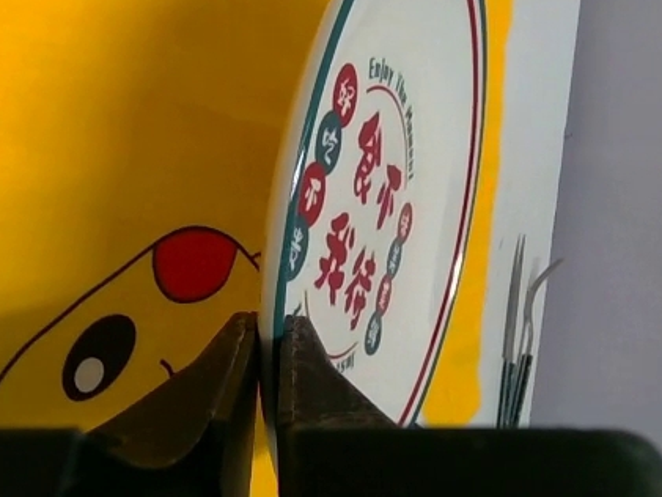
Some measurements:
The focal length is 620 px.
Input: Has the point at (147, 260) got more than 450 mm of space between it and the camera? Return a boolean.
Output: False
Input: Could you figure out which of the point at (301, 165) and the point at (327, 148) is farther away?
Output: The point at (327, 148).
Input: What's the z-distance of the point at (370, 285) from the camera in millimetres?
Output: Approx. 234 mm.
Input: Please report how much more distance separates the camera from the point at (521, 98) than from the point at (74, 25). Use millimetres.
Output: Approx. 334 mm.
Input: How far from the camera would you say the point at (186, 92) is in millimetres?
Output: Approx. 200 mm.
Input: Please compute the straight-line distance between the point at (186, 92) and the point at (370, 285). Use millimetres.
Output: Approx. 96 mm.
